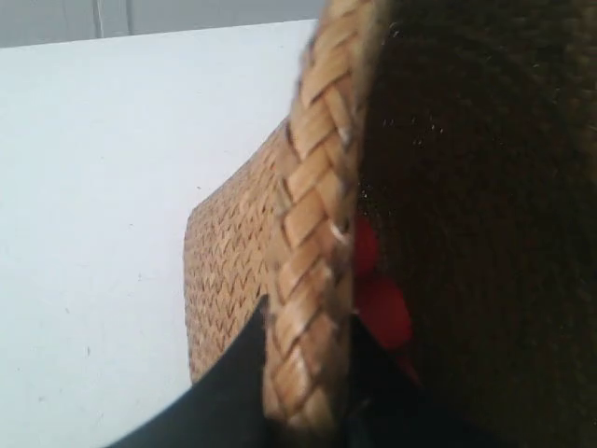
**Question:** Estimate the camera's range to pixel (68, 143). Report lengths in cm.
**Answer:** 50.0 centimeters

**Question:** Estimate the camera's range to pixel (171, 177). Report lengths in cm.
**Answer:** 49.4 centimeters

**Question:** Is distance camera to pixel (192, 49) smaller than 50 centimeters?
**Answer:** no

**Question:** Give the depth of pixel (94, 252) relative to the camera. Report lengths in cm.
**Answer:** 40.8 centimeters

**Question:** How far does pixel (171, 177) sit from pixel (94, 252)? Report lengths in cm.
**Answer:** 11.9 centimeters

